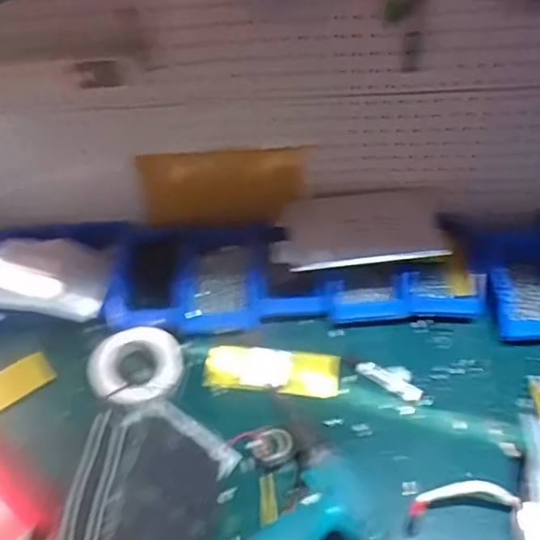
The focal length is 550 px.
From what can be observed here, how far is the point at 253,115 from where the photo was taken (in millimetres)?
820

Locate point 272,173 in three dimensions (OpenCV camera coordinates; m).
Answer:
(0.003, -0.160, 0.910)

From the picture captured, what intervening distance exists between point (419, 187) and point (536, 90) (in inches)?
8.85

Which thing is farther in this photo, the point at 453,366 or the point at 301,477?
the point at 453,366

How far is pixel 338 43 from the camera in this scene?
739 mm

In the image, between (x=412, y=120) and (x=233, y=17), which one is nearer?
(x=233, y=17)

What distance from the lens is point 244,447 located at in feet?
2.485

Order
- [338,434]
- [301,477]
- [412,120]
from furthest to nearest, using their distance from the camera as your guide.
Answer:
1. [412,120]
2. [338,434]
3. [301,477]

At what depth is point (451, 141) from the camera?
2.865ft

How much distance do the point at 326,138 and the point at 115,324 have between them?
1.482ft

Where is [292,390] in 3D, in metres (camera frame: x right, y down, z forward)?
(0.033, 0.181, 0.821)

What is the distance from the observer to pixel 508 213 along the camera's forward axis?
3.243 ft

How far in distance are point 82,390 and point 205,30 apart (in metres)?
0.555

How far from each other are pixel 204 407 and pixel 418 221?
475 mm

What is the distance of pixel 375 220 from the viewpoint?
89.1cm

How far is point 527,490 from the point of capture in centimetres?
66.1

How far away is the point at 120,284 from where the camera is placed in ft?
2.908

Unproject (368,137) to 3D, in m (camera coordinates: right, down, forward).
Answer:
(0.153, -0.208, 0.856)

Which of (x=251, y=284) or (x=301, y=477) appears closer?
(x=301, y=477)

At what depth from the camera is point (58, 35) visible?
0.677 metres

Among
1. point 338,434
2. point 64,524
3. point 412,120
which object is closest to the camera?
point 64,524

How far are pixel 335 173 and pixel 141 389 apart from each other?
0.459 m

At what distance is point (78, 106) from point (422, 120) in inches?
20.19
